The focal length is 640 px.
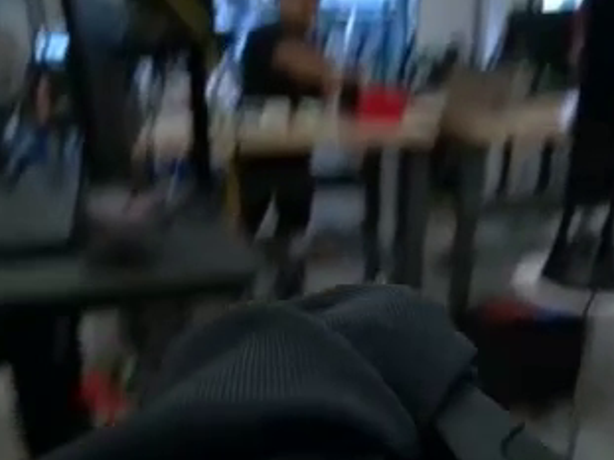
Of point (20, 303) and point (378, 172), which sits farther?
point (378, 172)

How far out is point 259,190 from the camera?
2.790m

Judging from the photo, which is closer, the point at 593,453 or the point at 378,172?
the point at 593,453

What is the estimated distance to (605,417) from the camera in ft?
7.380

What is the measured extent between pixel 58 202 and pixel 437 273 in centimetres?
196.7

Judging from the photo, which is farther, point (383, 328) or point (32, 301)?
point (32, 301)

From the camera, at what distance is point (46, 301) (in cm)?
96.0

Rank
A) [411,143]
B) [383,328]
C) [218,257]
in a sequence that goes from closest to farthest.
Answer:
[383,328]
[218,257]
[411,143]

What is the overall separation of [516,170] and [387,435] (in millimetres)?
3180

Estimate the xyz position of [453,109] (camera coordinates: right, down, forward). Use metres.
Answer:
(0.618, -0.505, 2.718)

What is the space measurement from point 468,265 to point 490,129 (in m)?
0.548

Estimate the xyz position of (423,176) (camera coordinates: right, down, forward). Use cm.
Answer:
(49.4, -22.3, 271.9)

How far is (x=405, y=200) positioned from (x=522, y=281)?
0.926 metres

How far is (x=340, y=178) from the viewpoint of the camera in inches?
117.08

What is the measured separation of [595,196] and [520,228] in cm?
92.3

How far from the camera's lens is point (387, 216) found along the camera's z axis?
119.06 inches

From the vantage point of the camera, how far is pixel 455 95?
2.723 meters

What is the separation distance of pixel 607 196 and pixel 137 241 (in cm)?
131.1

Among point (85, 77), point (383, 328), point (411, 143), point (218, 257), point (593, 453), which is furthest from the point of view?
point (411, 143)

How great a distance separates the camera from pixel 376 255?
2984 mm

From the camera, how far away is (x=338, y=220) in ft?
10.802

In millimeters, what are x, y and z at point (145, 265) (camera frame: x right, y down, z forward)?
(-270, 60, 1080)

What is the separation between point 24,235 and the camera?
1126mm
